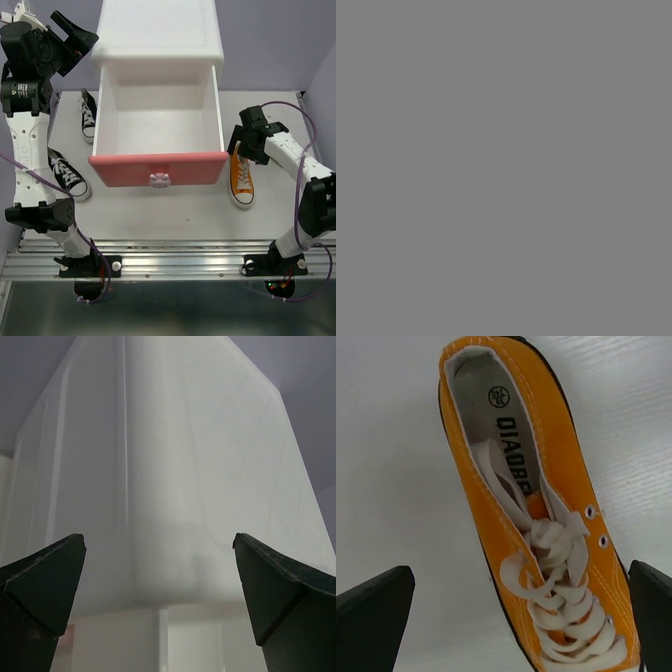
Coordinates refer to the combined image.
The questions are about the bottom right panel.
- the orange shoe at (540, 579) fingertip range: 3 centimetres.
